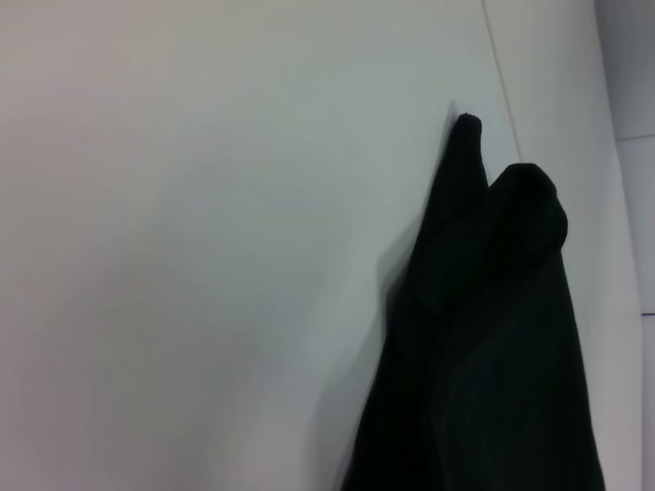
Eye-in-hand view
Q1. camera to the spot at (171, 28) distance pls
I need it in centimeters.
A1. 13.8 centimeters

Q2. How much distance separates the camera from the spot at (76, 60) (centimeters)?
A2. 11.6 centimeters

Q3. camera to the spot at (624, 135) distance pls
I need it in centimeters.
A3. 98.9 centimeters

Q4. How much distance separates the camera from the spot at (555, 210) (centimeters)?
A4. 29.9 centimeters

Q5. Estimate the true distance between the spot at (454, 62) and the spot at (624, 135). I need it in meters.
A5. 0.792 meters

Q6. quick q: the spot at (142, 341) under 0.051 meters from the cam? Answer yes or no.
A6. no

